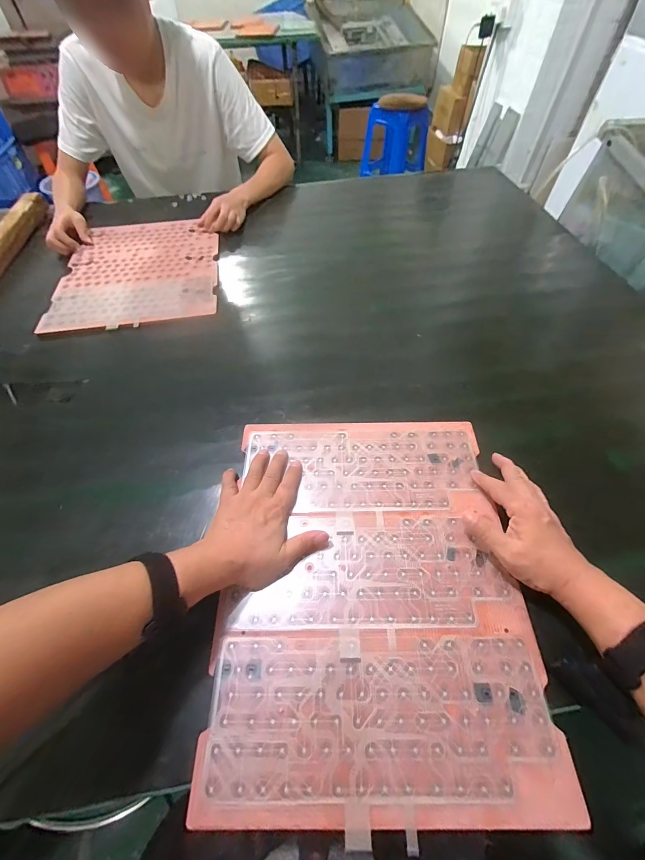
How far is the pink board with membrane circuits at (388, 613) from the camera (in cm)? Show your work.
Endpoints: (409, 422), (409, 856)
Physical span ≈ 47.1 cm
Span in the image = 856 − 422 = 434 px
Focal length ≈ 340 px
Distance = focal length × physical span ÷ span in the image = 340 × 47.1 ÷ 434 = 36.9 cm
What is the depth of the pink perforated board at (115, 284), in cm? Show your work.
Endpoints: (36, 326), (216, 311)
Physical span ≈ 39.3 cm
Span in the image = √((216 − 36)² + (326 − 311)²) = 181 px
Distance = focal length × physical span ÷ span in the image = 340 × 39.3 ÷ 181 = 73.8 cm
